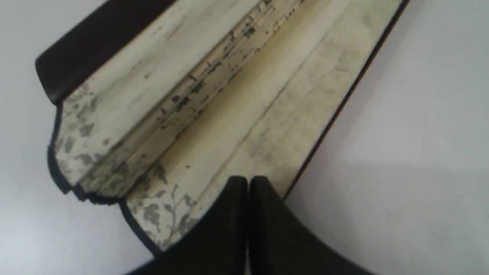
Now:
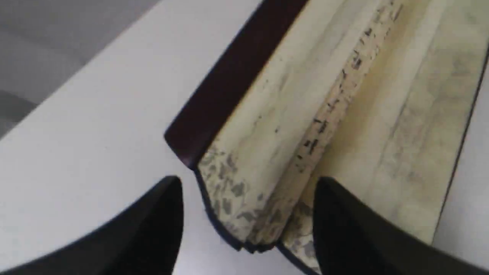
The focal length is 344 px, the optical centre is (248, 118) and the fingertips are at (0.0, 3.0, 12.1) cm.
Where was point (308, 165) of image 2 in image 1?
[172, 123]
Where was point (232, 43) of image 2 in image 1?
out of view
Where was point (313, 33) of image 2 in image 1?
out of view
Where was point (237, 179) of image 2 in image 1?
[90, 119]
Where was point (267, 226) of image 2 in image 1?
[107, 176]
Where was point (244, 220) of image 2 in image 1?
[81, 162]
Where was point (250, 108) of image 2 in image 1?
[135, 52]
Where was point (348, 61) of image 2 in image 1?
[239, 25]
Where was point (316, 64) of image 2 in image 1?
[207, 18]
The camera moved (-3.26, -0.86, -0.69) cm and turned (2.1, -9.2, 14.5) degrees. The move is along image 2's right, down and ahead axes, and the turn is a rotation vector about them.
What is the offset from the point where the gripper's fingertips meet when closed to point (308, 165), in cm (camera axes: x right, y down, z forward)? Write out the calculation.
Same point in image 1: (172, 123)
Lens distortion: small
With the camera's turn undone = (172, 123) rotated by (-2.1, 9.2, -14.5) degrees = (233, 147)
Parallax in x = 233 - 308 = -75 px
Pixels from centre = 233 - 248 = -15 px
Depth = (focal length * move right - pixels from centre * move ahead) / parallax = (344 * (-3.26) - (-15) * (-0.69)) / (-75) = (-1121.44 - 10.35) / (-75) = -1131.79 / (-75) = 15.1 cm
Right of the camera = (x - centre x) * depth / focal length = (308 - 248) * 15.1 / 344 = 2.6 cm
Down from the camera = (y - centre y) * depth / focal length = (165 - 118) * 15.1 / 344 = 2.1 cm
From the fingertips = (right, down, depth) - fingertips = (2.6, 2.1, 15.1) - (0.0, 3.0, 12.1) = (2.6, -0.9, 3.0) cm
Between the fingers? no
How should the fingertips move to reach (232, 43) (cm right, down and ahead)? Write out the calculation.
Same point in image 1: out of view, so can't triangulate
Depth by eye ~ 19.0 cm
Right of the camera = (x - centre x) * depth / focal length = (232 - 248) * 19.0 / 344 = -0.9 cm
Down from the camera = (y - centre y) * depth / focal length = (43 - 118) * 19.0 / 344 = -4.1 cm
From the fingertips = (right, down, depth) - fingertips = (-0.9, -4.1, 19.0) - (0.0, 3.0, 12.1) = (-0.9, -7.1, 6.9) cm
Between the fingers? no
